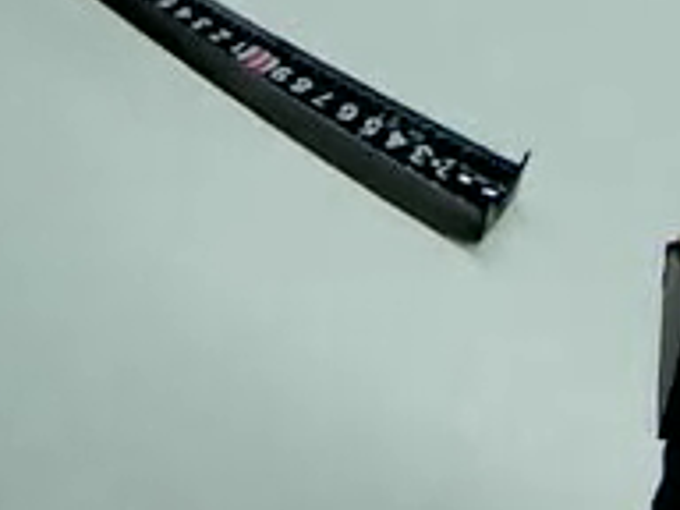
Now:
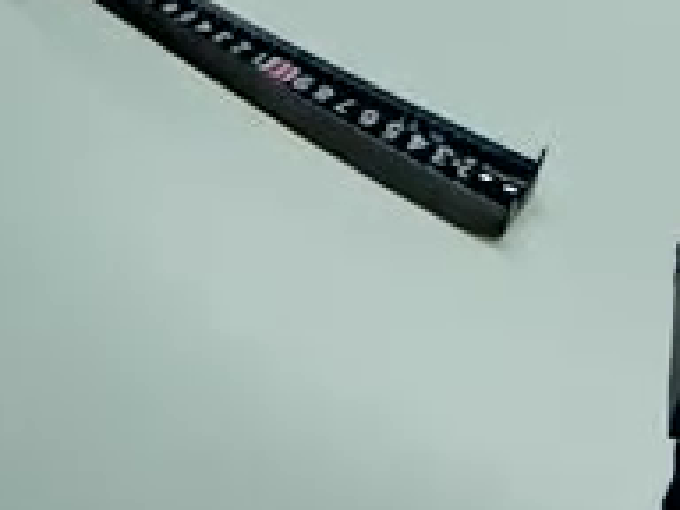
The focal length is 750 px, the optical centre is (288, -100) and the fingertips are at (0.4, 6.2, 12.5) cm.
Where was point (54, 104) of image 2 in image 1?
[33, 88]
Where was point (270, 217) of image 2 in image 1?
[243, 212]
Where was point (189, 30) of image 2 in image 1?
[169, 15]
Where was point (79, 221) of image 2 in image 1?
[52, 209]
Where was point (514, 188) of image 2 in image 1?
[493, 192]
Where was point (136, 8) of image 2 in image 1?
out of view
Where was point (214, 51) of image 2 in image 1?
[193, 38]
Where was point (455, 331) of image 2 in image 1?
[428, 336]
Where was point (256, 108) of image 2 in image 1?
[234, 99]
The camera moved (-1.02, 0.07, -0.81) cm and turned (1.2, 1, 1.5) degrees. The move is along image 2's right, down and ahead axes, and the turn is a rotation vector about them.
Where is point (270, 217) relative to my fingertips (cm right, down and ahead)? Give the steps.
Match in image 1: (243, 212)
Lens distortion: too large to triangulate
Estimated depth ≈ 23.3 cm
Right of the camera ≈ -0.6 cm
Down from the camera ≈ 10.5 cm
Offset = (right, down, depth) - fingertips = (-0.6, 10.5, 23.3) - (0.4, 6.2, 12.5) = (-1.0, 4.3, 10.8) cm
Between the fingers? no
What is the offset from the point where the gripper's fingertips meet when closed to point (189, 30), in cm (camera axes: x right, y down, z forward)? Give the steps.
Match in image 1: (169, 15)
Lens distortion: small
Corrected for the turn = (169, 15) rotated by (-1.2, -1, -1.5) degrees = (158, 35)
Parallax in x = 158 - 189 = -31 px
Pixels from centre = 158 - 288 = -130 px
Depth = (focal length × move right - pixels from centre × move ahead) / parallax = (750 × (-1.02) - (-130) × (-0.81)) / (-31) = (-765 - 105.3) / (-31) = -870.3 / (-31) = 28.1 cm
Right of the camera = (x - centre x) × depth / focal length = (189 - 288) × 28.1 / 750 = -3.7 cm
Down from the camera = (y - centre y) × depth / focal length = (30 - (-100)) × 28.1 / 750 = 4.9 cm
Offset = (right, down, depth) - fingertips = (-3.7, 4.9, 28.1) - (0.4, 6.2, 12.5) = (-4.1, -1.3, 15.6) cm
Between the fingers? no
